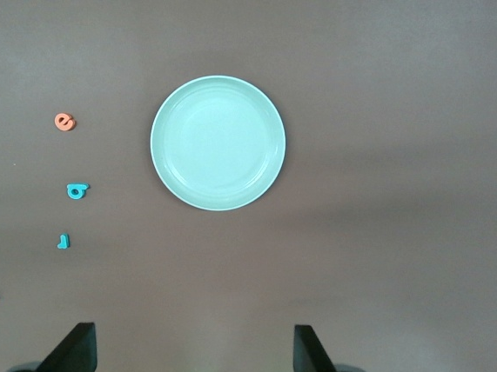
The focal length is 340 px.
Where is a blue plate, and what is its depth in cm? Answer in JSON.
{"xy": [217, 134], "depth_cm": 51.3}
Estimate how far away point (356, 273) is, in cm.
59.4
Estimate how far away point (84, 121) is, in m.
0.509
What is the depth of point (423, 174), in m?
0.536
